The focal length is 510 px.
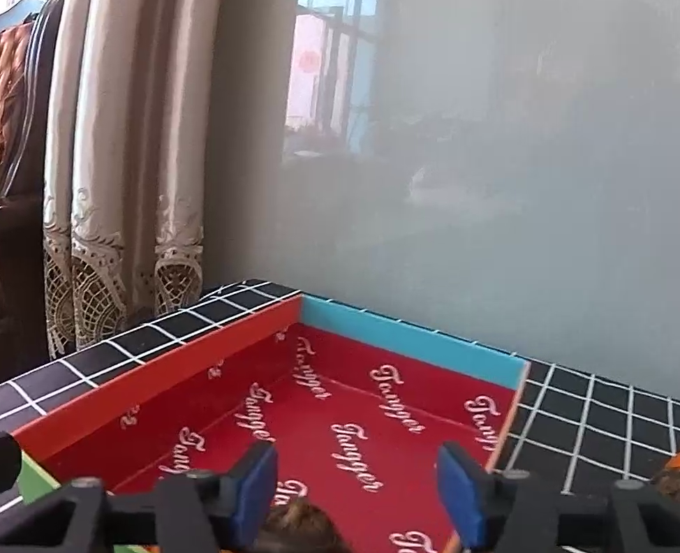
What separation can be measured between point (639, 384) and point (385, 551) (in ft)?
1.151

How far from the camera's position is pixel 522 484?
86mm

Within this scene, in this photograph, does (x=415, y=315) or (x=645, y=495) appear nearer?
(x=645, y=495)

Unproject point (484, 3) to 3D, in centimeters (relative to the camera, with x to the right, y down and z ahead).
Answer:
(13.9, -27.4, 45.1)

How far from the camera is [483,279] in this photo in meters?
0.502

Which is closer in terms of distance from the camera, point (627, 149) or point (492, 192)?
point (627, 149)

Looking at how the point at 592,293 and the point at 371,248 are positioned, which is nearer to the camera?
the point at 592,293

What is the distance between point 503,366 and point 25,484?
26.7 centimetres

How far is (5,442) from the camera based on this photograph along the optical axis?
0.407ft

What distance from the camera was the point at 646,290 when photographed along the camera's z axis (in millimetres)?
424

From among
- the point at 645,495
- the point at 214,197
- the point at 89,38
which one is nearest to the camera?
the point at 645,495

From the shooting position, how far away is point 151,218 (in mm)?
602

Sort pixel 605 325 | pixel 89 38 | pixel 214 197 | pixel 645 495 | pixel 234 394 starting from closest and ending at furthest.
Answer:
1. pixel 645 495
2. pixel 234 394
3. pixel 605 325
4. pixel 89 38
5. pixel 214 197

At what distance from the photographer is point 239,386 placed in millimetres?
318

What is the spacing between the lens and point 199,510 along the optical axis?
0.077m

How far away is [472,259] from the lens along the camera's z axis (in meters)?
0.505

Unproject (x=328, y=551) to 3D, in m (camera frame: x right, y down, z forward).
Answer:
(-0.005, 0.105, 0.180)

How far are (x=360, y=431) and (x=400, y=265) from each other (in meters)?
0.264

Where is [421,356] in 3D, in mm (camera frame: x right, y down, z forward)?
(53, 52, 333)

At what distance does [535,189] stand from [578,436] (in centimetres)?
23.8

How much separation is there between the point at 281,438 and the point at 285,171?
371mm

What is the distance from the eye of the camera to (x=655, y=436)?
13.07 inches

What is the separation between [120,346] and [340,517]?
0.235 m
